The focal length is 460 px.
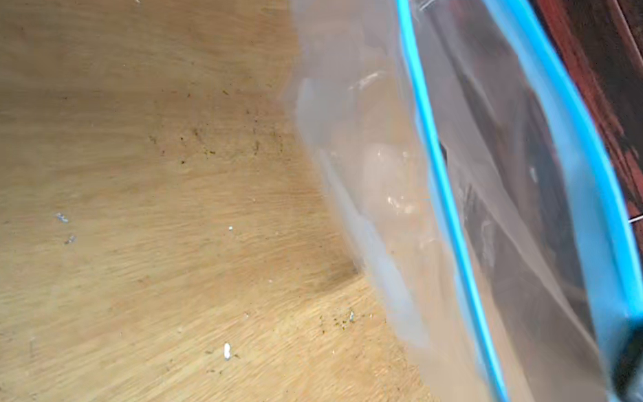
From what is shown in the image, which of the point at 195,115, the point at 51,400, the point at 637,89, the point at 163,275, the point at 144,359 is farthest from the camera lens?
the point at 637,89

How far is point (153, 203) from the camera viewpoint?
0.297 metres

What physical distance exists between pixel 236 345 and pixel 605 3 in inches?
18.39

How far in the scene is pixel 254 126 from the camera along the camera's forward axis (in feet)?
1.216

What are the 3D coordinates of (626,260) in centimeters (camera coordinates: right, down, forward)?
(6.3, 1.2, 8.5)

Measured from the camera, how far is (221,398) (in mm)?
285

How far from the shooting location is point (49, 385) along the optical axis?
0.236m

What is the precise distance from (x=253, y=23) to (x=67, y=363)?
0.908 ft

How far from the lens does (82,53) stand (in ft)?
0.981

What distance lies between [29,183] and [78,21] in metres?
0.101

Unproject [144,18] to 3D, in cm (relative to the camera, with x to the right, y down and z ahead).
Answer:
(-11.2, -11.4, 33.7)

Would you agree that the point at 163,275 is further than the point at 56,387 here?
Yes

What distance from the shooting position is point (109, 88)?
0.303m

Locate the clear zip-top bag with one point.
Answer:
(370, 92)

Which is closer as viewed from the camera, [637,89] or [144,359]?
[144,359]

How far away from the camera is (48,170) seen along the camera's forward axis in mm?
266

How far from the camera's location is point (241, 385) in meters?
0.294

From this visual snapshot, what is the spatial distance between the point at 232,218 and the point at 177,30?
133 mm
